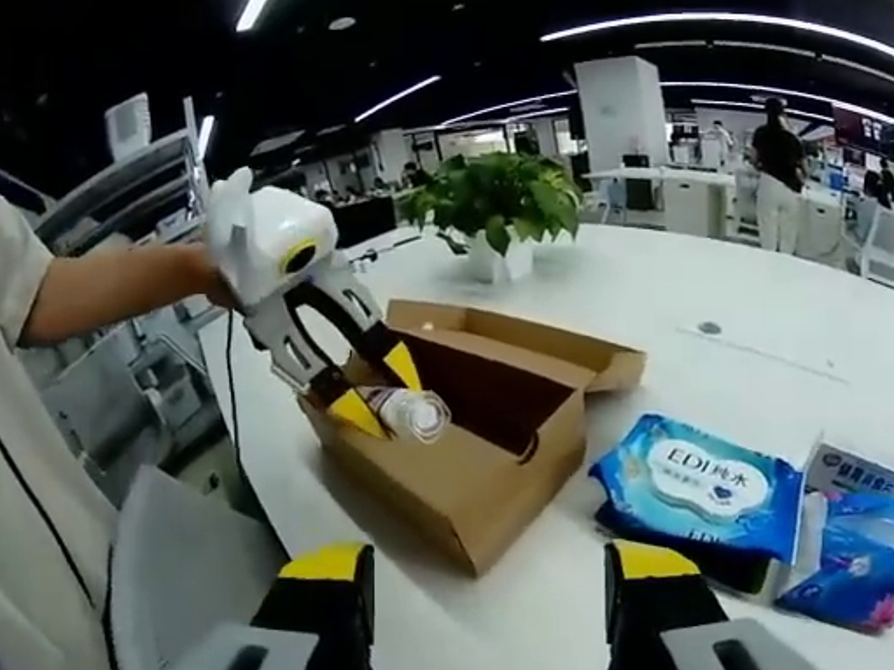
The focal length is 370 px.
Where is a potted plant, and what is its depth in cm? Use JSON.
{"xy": [495, 203], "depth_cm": 64.7}
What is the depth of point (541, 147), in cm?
521.3
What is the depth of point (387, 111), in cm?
504.7
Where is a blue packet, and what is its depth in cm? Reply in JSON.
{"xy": [679, 483], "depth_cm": 25.1}
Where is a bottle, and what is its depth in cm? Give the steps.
Position in the image: (410, 413)
Edges: (400, 437), (407, 388)
Size in pixels = √((407 - 400)² + (437 - 388)²) = 49 px
Real size ≈ 3.2 cm
Depth = focal length · real size / size in pixels = 370 · 3.2 / 49 = 24.2 cm
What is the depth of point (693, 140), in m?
3.83
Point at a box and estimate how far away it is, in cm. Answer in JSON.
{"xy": [511, 378], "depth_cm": 34.7}
